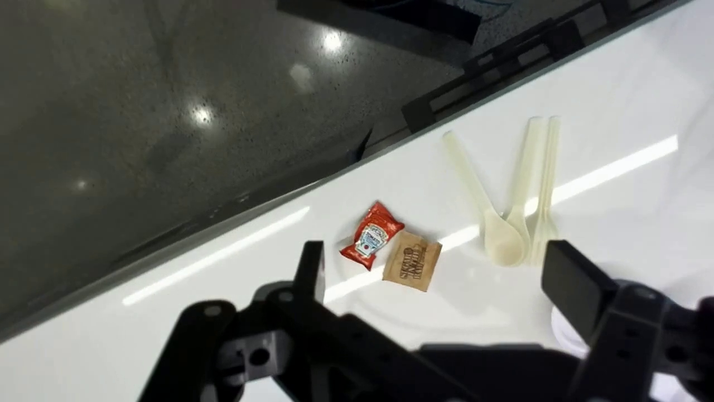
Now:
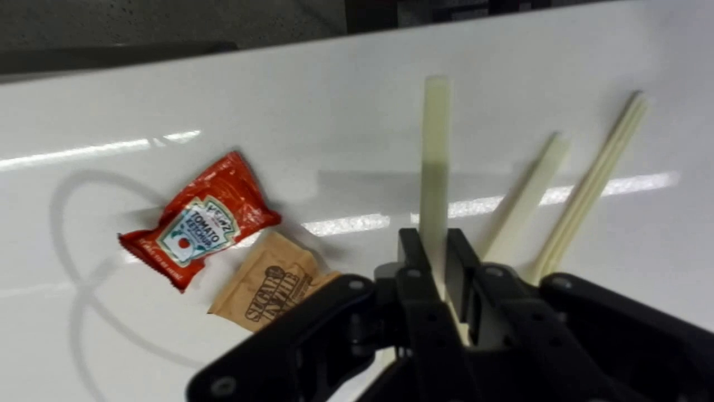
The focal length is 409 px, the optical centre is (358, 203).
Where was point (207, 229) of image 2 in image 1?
[373, 238]
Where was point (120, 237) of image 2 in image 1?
[340, 251]
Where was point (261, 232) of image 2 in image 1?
[397, 233]
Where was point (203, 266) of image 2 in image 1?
[376, 256]
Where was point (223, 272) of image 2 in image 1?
[385, 257]
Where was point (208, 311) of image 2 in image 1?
[382, 279]
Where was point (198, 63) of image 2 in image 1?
[354, 170]
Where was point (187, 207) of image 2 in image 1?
[363, 231]
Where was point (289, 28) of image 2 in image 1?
[360, 109]
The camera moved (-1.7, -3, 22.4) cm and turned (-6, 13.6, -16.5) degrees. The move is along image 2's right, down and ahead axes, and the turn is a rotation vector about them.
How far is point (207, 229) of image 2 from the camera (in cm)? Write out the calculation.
In image 1: (373, 238)
Lens distortion: small
Corrected for the turn = (373, 238) rotated by (6, -13.6, 16.5) degrees = (272, 184)
Parallax in x = 272 - 207 = 65 px
Pixels from centre = 272 - 358 = -86 px
Depth = (focal length · move right - pixels from centre · move ahead) / parallax = (409 · (-1.7) - (-86) · 22.4) / 65 = (-695.3 - (-1926.4)) / 65 = 1231.1 / 65 = 18.9 cm
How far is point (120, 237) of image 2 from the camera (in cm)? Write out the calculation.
In image 1: (340, 251)
Lens distortion: small
Corrected for the turn = (340, 251) rotated by (6, -13.6, 16.5) degrees = (234, 188)
Parallax in x = 234 - 120 = 114 px
Pixels from centre = 234 - 358 = -124 px
Depth = (focal length · move right - pixels from centre · move ahead) / parallax = (409 · (-1.7) - (-124) · 22.4) / 114 = (-695.3 - (-2777.6)) / 114 = 2082.3 / 114 = 18.3 cm
